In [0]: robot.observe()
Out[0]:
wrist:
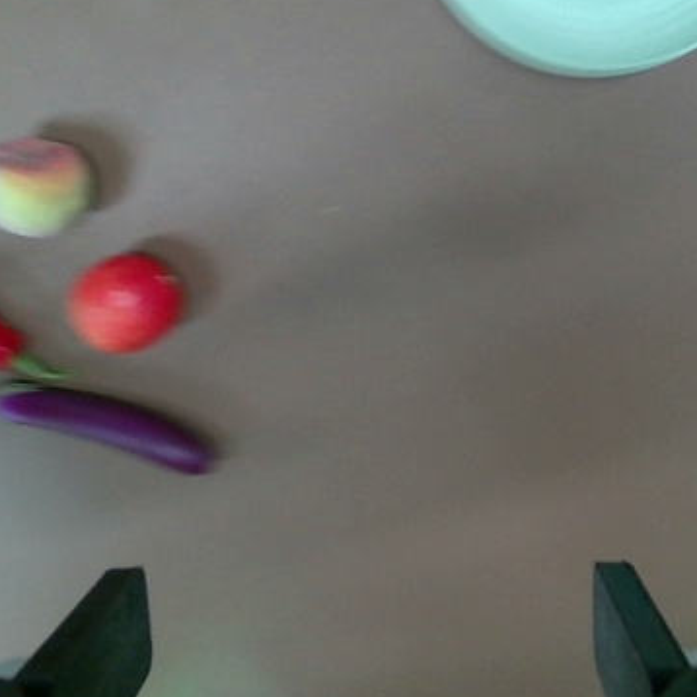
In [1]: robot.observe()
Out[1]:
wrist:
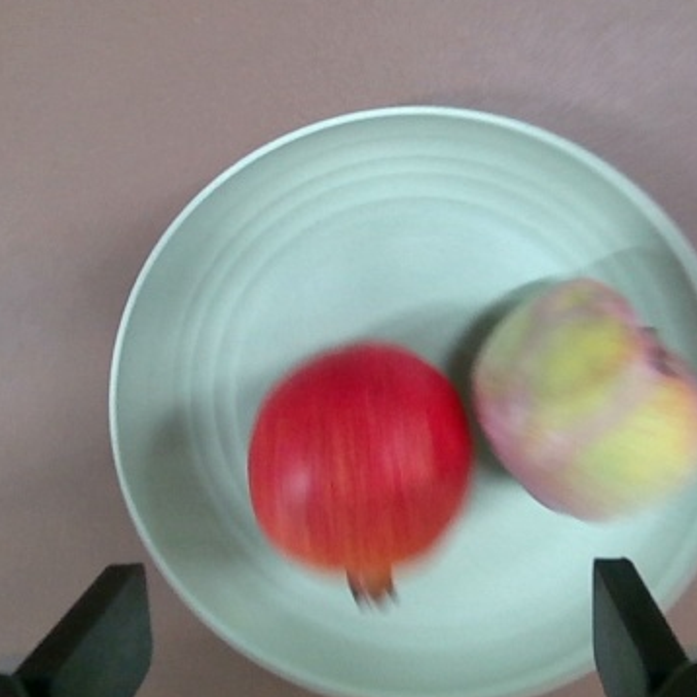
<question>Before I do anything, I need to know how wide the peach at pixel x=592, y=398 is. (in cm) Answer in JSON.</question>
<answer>{"value_cm": 7.3}</answer>
